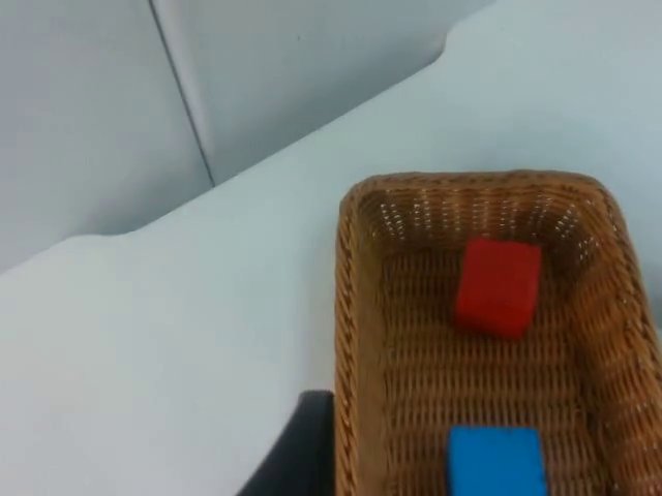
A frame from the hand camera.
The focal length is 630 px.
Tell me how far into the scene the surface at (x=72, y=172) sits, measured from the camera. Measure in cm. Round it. 48 cm
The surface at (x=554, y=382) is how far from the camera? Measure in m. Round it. 0.43 m
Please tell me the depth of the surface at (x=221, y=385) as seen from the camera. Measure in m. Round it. 0.45 m
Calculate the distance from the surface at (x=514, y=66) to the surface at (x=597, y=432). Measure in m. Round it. 0.36 m
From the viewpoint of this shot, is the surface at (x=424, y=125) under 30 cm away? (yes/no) No
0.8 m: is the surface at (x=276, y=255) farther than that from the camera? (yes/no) No
